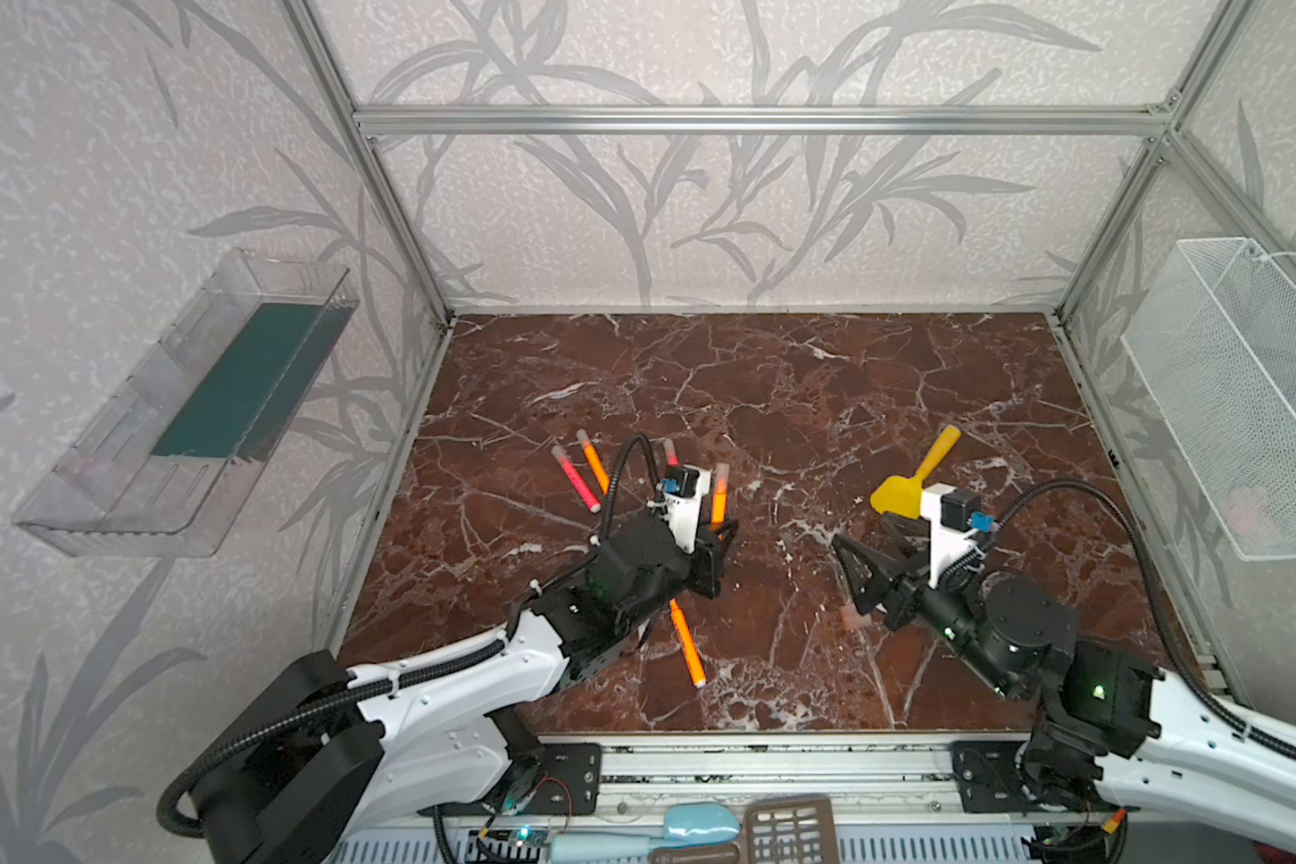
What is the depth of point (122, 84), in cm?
62.2
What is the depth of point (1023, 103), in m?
0.98
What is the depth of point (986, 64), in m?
0.93
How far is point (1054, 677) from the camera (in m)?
0.54
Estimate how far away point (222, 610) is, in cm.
74.8
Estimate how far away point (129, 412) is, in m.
0.63
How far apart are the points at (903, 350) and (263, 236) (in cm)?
97.8
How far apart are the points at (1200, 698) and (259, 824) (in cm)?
68.4
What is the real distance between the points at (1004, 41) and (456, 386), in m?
1.00
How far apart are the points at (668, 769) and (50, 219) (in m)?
0.81
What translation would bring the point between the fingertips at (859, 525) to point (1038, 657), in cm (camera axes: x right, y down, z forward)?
11.2, 6.7, -17.3
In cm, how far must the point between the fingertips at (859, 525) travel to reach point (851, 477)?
31.0
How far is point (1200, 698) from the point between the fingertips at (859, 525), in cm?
31.5
